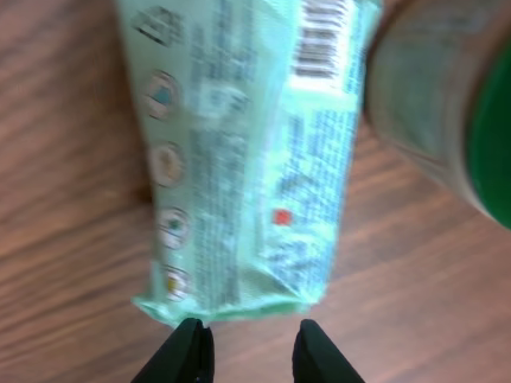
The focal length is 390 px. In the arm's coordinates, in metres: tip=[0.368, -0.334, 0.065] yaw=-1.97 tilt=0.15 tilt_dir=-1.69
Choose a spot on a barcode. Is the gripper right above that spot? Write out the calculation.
Barcode: pixel (327, 12)
Going straight down, the gripper lands at: (229, 273)
Error right in the picture ≈ 0.027 m
Error up in the picture ≈ 0.075 m
Picture right, in the arm's axes = (cos(yaw), sin(yaw)) = (cos(-1.97), sin(-1.97)) = (-0.389, -0.921)
Picture up, in the arm's axes = (-sin(yaw), cos(yaw)) = (0.921, -0.389)
Move = error right × picture right + error up × picture up = 0.027 × (-0.389, -0.921) + 0.075 × (0.921, -0.389) = (0.059, -0.054) m
New position = tip + move = (0.368, -0.334) + (0.059, -0.054) = (0.427, -0.388) m
Length of the move = √(0.059² + (-0.054)²) = 0.080 m
Lined up (within 0.02 m)? 0.080 ≥ 0.02, so no
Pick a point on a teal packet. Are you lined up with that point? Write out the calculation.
Teal packet: pixel (246, 55)
Going straight down, the gripper lands at: (229, 273)
Error right in the picture ≈ 0.005 m
Error up in the picture ≈ 0.065 m
Picture right, in the arm's axes = (cos(yaw), sin(yaw)) = (cos(-1.97), sin(-1.97)) = (-0.389, -0.921)
Picture up, in the arm's axes = (-sin(yaw), cos(yaw)) = (0.921, -0.389)
Move = error right × picture right + error up × picture up = 0.005 × (-0.389, -0.921) + 0.065 × (0.921, -0.389) = (0.058, -0.030) m
New position = tip + move = (0.368, -0.334) + (0.058, -0.030) = (0.426, -0.364) m
Length of the move = √(0.058² + (-0.030)²) = 0.065 m
Lined up (within 0.02 m)? 0.065 ≥ 0.02, so no
